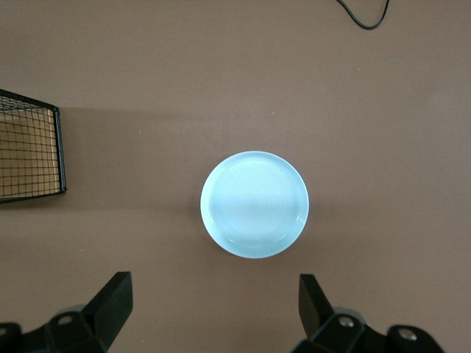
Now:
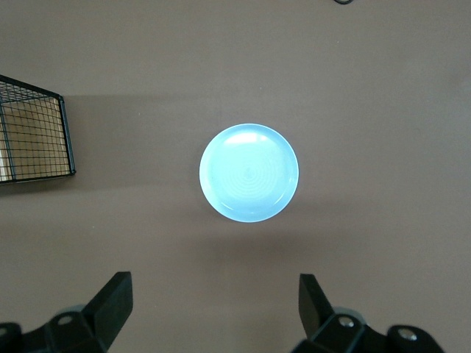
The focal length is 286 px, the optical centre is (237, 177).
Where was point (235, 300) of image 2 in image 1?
[231, 339]
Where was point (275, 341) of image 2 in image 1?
out of view
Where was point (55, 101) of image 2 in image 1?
[49, 112]
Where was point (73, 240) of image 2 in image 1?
[59, 264]
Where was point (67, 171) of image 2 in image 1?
[57, 189]
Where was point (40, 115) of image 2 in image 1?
[30, 128]
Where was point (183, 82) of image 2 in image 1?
[189, 101]
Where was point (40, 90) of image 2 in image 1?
[32, 101]
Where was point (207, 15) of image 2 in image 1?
[220, 31]
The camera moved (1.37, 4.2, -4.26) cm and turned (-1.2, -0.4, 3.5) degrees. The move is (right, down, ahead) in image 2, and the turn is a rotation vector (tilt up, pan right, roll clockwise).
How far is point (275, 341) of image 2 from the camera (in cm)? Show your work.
Match in image 1: out of view, so can't triangulate
Estimated depth ≈ 58.0 cm
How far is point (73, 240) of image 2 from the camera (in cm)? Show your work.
Match in image 1: (59, 264)
Lens distortion: small
With the camera's turn undone = (59, 264) rotated by (1.2, 0.4, -3.5) degrees = (68, 268)
Shift in y = 268 − 240 = 28 px
Pixels from centre = 268 − 177 = 91 px
Depth = (focal length × move down − pixels from centre × move ahead) ÷ shift = (286 × 4.2 − 91 × (-4.26)) ÷ 28 = (1201.2 − (-387.66)) ÷ 28 = 1588.86 ÷ 28 = 56.7 cm
